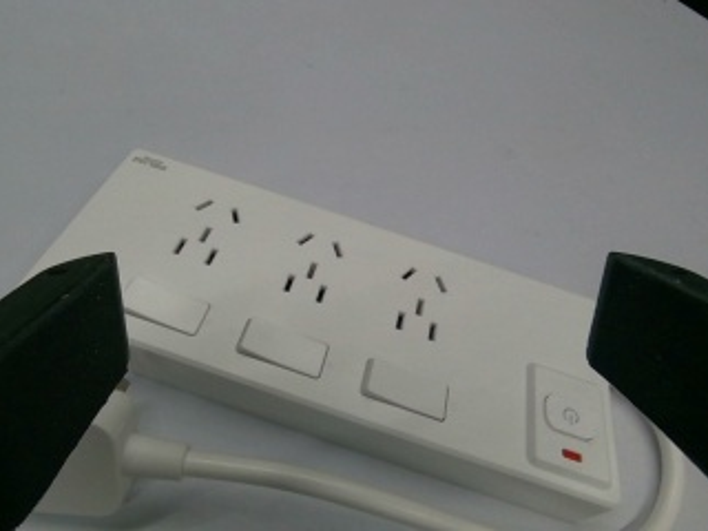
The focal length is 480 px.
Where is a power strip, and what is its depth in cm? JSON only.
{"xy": [313, 319], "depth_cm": 17.5}
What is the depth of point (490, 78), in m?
0.347
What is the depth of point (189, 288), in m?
0.174
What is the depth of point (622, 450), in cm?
18.9
